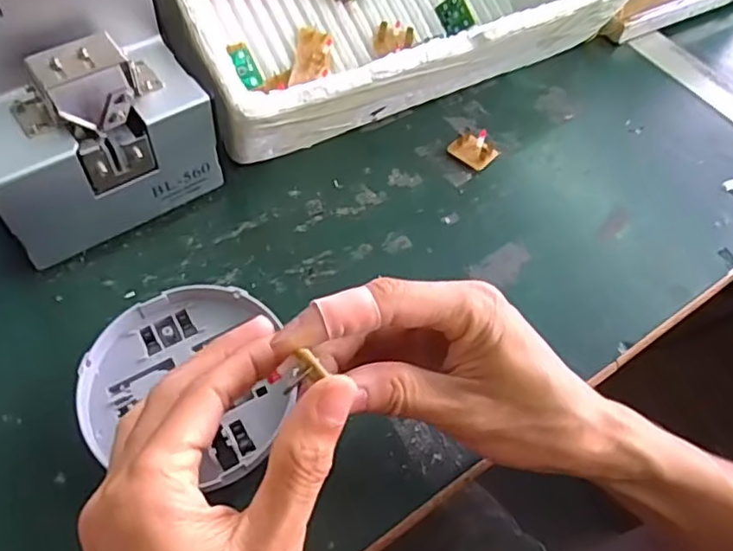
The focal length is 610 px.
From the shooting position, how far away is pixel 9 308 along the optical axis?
13.62 inches

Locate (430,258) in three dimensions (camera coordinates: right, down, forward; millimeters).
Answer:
(41, -11, 388)

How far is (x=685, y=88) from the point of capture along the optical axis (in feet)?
1.61

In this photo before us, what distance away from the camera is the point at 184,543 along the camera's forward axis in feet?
0.62

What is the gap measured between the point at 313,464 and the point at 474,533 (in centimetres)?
37.1

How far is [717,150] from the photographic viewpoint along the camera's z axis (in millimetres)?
446

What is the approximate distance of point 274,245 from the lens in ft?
1.26

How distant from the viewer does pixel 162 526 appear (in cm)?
18.8

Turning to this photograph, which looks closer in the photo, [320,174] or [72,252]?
[72,252]

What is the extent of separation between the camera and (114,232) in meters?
0.36

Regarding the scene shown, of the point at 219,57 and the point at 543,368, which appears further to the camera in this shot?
the point at 219,57

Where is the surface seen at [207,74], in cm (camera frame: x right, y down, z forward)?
(-9.0, -11.3, 34.3)

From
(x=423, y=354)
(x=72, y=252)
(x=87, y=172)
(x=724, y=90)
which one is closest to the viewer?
(x=423, y=354)

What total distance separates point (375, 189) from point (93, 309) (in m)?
0.19

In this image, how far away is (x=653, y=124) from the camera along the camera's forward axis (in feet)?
1.50

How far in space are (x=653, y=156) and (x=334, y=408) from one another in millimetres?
357

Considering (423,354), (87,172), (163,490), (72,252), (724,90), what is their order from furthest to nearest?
1. (724,90)
2. (72,252)
3. (87,172)
4. (423,354)
5. (163,490)

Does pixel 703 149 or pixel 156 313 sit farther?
pixel 703 149

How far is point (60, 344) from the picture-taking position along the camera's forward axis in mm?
335

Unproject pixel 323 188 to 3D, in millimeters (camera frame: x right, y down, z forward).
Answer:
(-29, -59, 410)

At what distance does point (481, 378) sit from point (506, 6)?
358mm

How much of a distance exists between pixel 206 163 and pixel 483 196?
185mm

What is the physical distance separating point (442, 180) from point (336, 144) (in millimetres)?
81
